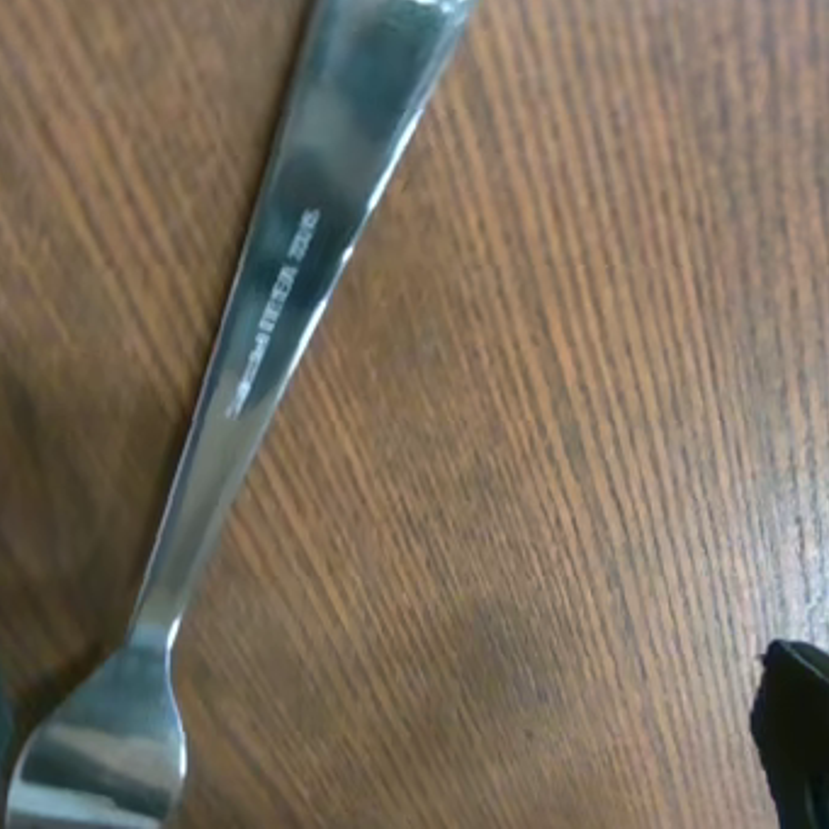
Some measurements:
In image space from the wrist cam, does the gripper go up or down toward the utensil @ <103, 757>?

Down

